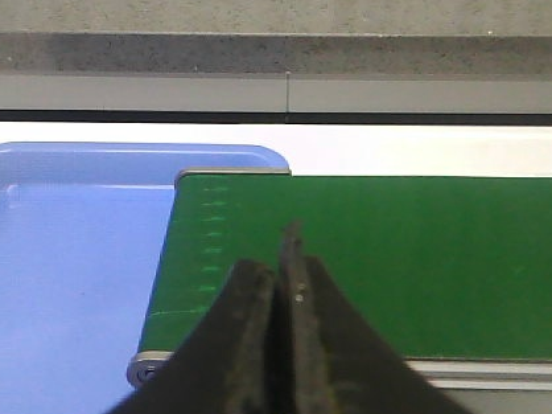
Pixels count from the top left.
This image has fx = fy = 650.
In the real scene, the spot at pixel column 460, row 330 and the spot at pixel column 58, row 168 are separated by 14 in, point to point.
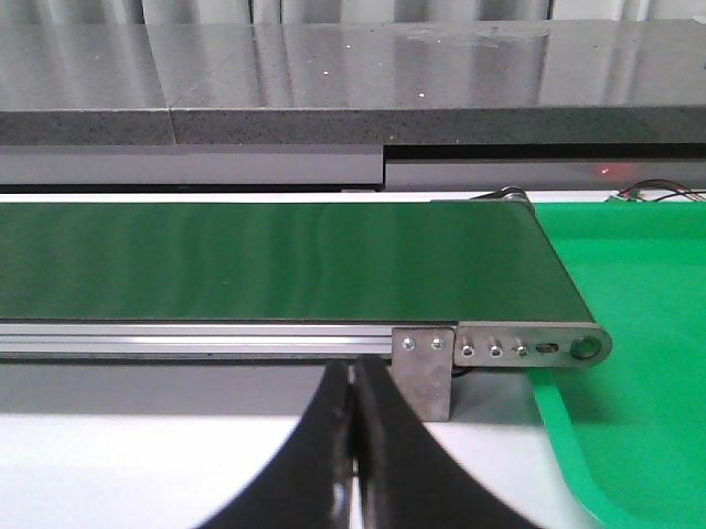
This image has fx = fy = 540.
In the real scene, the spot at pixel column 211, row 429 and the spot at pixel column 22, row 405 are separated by 5 in, point to point.
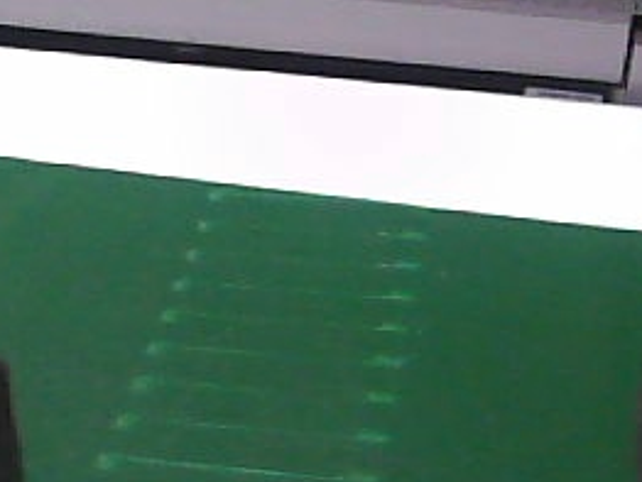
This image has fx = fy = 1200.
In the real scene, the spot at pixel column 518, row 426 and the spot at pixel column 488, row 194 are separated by 8 in, point to point.
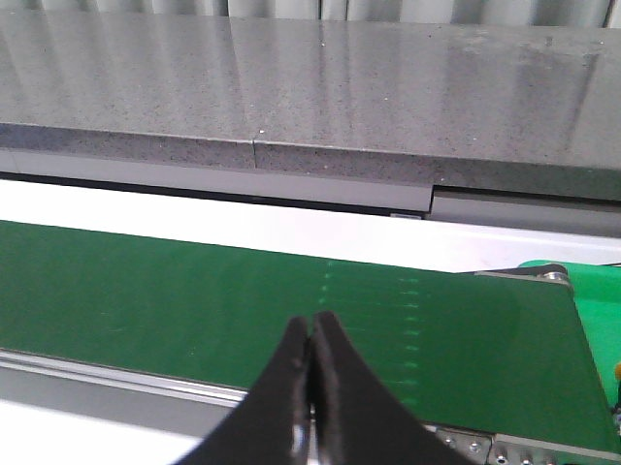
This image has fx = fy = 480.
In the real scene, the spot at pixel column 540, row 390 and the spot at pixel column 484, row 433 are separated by 2 in, point to point.
